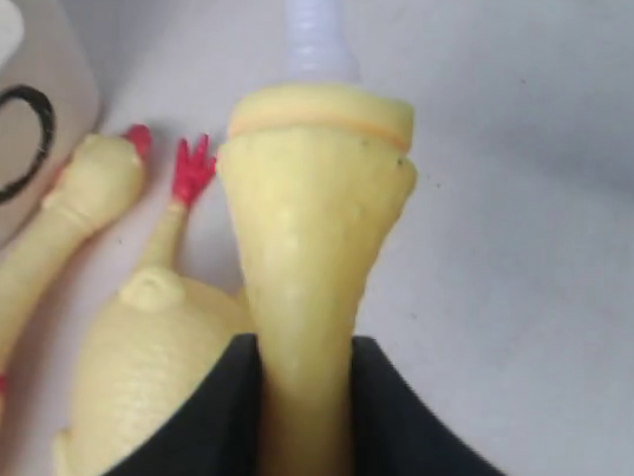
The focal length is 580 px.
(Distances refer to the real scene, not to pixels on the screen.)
The direct distance between the spot at pixel (569, 215) and the spot at pixel (197, 332) works out to 22 cm.
The distance of the spot at pixel (376, 41) from the spot at pixel (581, 265) is about 19 cm.
In camera coordinates, the spot at pixel (376, 41) has a depth of 39 cm.
The depth at the spot at pixel (405, 351) is 30 cm.
Between the spot at pixel (569, 215) and the spot at pixel (197, 332), the lens is nearest to the spot at pixel (197, 332).
